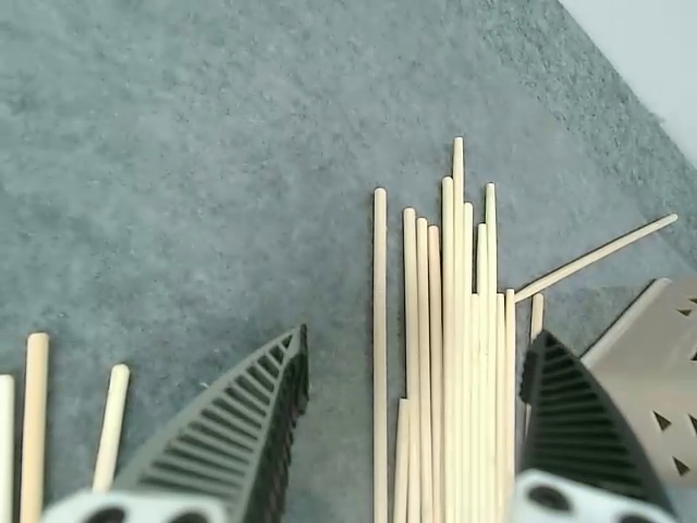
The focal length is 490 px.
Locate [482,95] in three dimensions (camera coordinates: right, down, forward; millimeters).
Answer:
(79, -97, 286)

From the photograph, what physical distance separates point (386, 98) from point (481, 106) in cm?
6.9

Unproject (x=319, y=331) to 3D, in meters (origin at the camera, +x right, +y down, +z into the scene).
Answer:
(-0.012, 0.029, 0.209)

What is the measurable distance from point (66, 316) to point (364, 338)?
4.58 inches

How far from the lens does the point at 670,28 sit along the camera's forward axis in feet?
1.081

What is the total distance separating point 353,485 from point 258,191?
5.09 inches

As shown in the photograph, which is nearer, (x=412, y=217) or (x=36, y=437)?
(x=36, y=437)

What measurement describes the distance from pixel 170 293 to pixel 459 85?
0.195 meters

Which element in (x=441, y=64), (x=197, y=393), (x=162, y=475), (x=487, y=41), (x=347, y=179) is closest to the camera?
(x=162, y=475)

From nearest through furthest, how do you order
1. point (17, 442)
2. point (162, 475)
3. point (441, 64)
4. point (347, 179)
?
point (162, 475), point (17, 442), point (347, 179), point (441, 64)

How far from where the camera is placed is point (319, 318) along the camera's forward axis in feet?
0.689

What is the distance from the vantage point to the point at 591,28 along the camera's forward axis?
35.0 centimetres

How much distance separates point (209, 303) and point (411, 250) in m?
0.099

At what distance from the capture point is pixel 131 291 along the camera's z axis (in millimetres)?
174

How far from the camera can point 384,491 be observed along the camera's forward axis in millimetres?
210

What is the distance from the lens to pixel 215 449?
8.8 cm

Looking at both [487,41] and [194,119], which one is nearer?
[194,119]

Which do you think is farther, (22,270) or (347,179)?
(347,179)

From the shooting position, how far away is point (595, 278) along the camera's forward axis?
314 millimetres

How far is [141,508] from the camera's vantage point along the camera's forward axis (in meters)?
0.075

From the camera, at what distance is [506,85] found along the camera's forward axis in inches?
11.77

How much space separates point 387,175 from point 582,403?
0.161 m

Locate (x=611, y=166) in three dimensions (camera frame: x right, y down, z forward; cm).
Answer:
(18.4, -6.7, 34.4)
